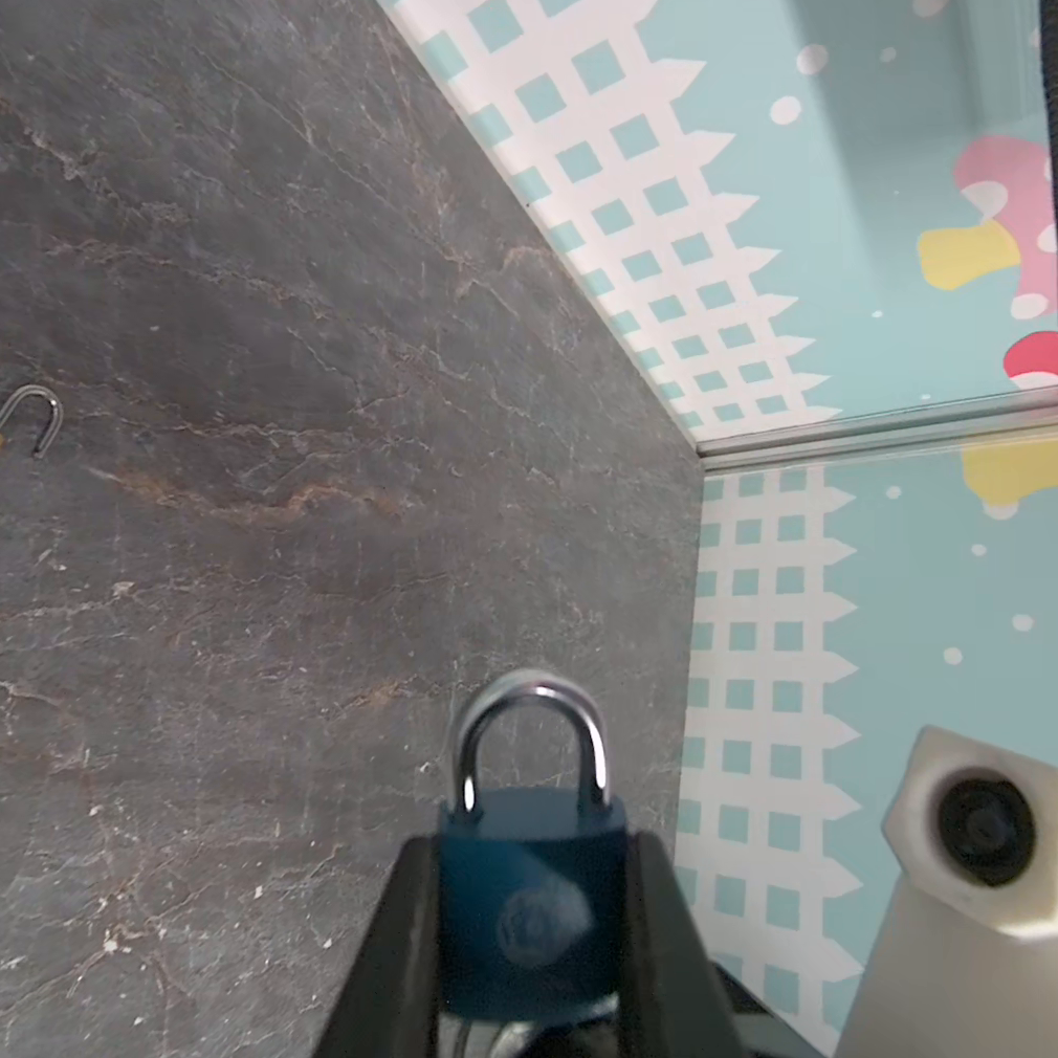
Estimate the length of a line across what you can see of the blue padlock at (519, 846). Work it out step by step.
Actual span ≈ 2.3 cm
Edges: (440, 846), (625, 846)
Span in the image = 625 − 440 = 185 px
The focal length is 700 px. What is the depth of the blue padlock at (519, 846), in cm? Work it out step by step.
Distance from the camera = focal length × actual span / span in the image = 700 × 2.3 / 185 = 8.7 cm
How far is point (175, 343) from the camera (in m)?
0.315
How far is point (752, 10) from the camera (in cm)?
46.1
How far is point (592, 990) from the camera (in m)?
0.087
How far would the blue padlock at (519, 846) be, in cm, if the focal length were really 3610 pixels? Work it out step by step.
Distance from the camera = focal length × actual span / span in the image = 3610 × 2.3 / 185 = 44.9 cm
